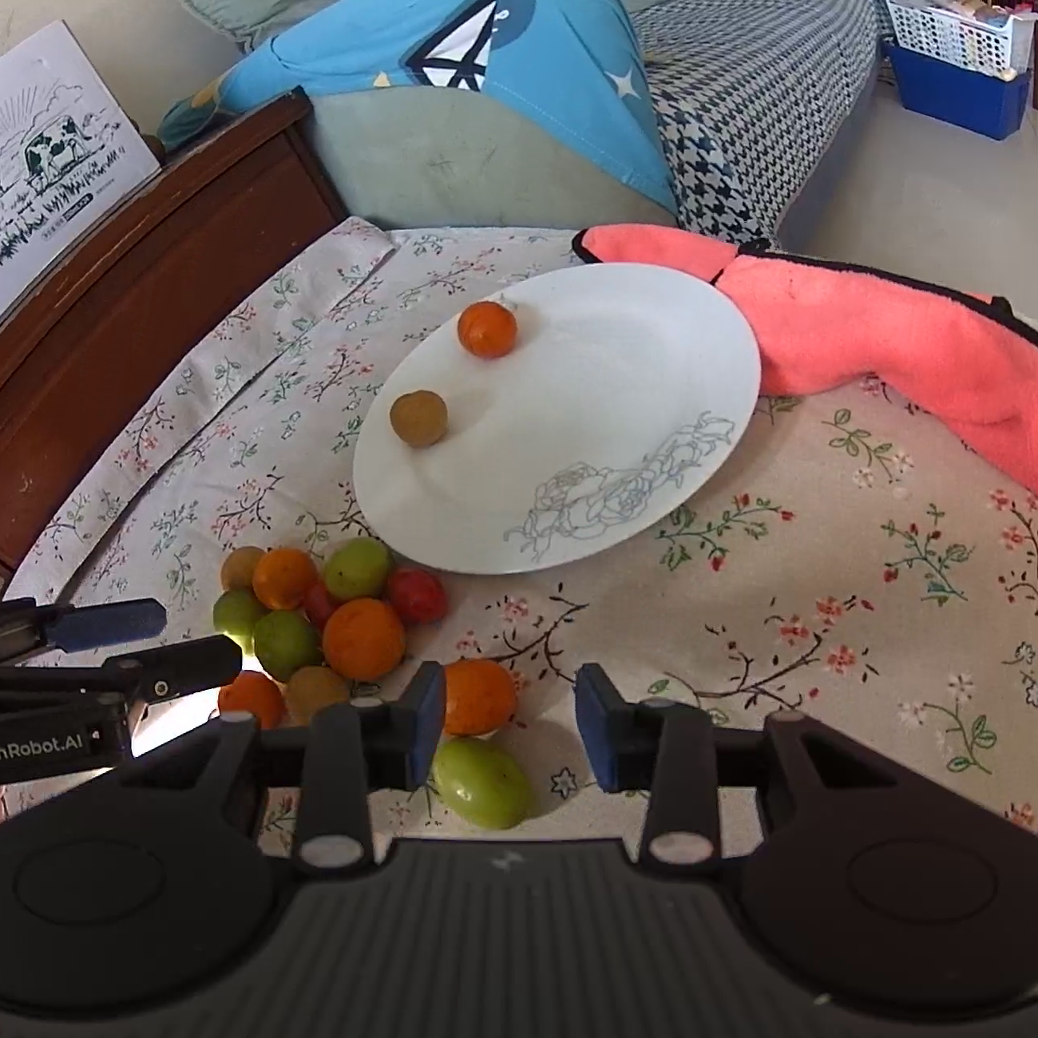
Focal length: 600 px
Advising a photographer using on-camera flash on two matching objects: which risks being underexposed, the brownish-green fruit near column 417, row 416 or the green fruit near column 483, row 783?
[a] the brownish-green fruit
[b] the green fruit
a
Would the brownish-green fruit near column 417, row 416 need a longer hook than the green fruit near column 483, row 783 to pull it in to the camera?
[a] no
[b] yes
b
